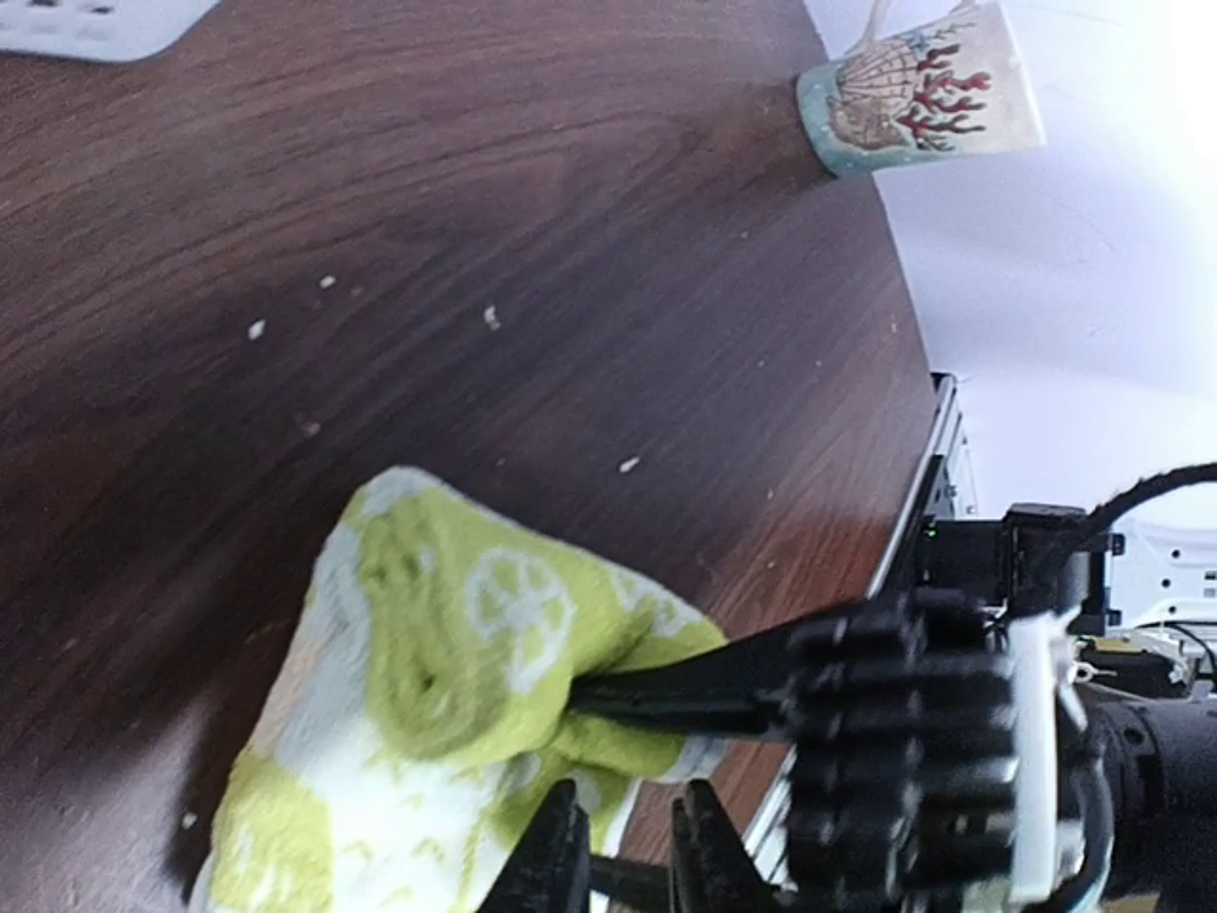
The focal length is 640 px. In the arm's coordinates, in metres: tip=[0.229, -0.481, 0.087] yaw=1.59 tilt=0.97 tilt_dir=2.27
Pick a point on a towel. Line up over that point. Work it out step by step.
Towel: at (411, 740)
Spot straight below the gripper: (500, 759)
Offset right in the picture ≈ -0.015 m
Offset up in the picture ≈ 0.004 m
Picture right, in the arm's axes = (cos(yaw), sin(yaw)) = (cos(1.59), sin(1.59)) = (-0.019, 1.000)
Picture up, in the arm's axes = (-sin(yaw), cos(yaw)) = (-1.000, -0.019)
Move = offset right · picture right + offset up · picture up = -0.015 · (-0.019, 1.000) + 0.004 · (-1.000, -0.019) = (-0.004, -0.015) m
Goal = tip + move = (0.229, -0.481) + (-0.004, -0.015) = (0.225, -0.496) m
Length of the move = √((-0.004)² + (-0.015)²) = 0.016 m
Lined up to begin with (within 0.02 m)? 0.016 < 0.02, so yes
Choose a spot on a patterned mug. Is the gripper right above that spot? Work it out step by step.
Patterned mug: at (932, 94)
Spot straight below the gripper: (500, 759)
Offset right in the picture ≈ 0.225 m
Offset up in the picture ≈ 0.283 m
Picture right, in the arm's axes = (cos(yaw), sin(yaw)) = (cos(1.59), sin(1.59)) = (-0.019, 1.000)
Picture up, in the arm's axes = (-sin(yaw), cos(yaw)) = (-1.000, -0.019)
Move = offset right · picture right + offset up · picture up = 0.225 · (-0.019, 1.000) + 0.283 · (-1.000, -0.019) = (-0.287, 0.220) m
Goal = tip + move = (0.229, -0.481) + (-0.287, 0.220) = (-0.058, -0.261) m
Length of the move = √((-0.287)² + 0.220²) = 0.362 m
Lined up (within 0.02 m)? 0.362 ≥ 0.02, so no
